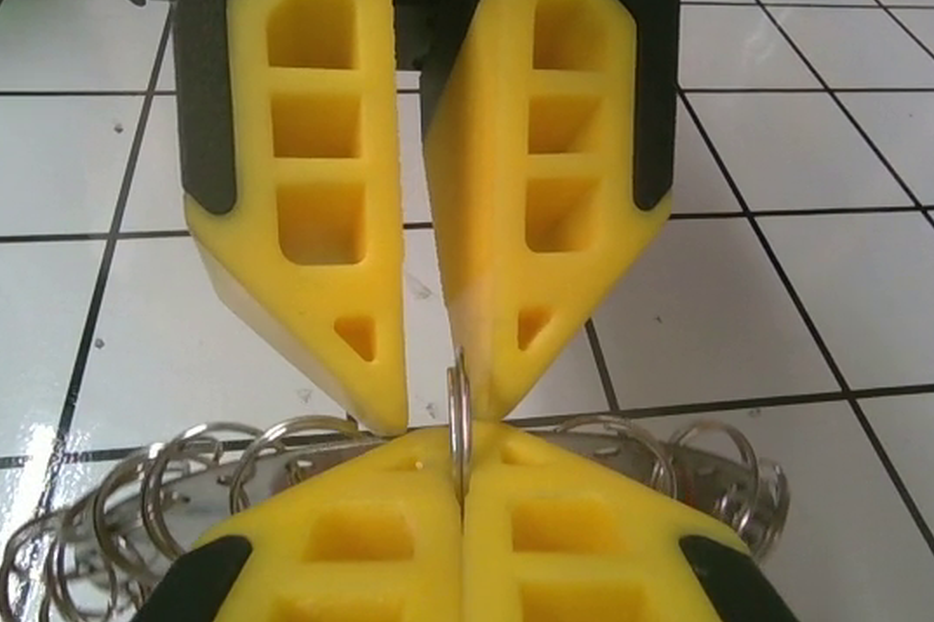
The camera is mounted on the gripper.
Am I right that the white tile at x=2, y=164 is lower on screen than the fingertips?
no

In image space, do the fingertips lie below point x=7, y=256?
yes

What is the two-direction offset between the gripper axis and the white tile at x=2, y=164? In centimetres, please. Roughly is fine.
21 cm to the left, then 5 cm down

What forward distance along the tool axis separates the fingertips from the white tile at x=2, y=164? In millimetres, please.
227 mm

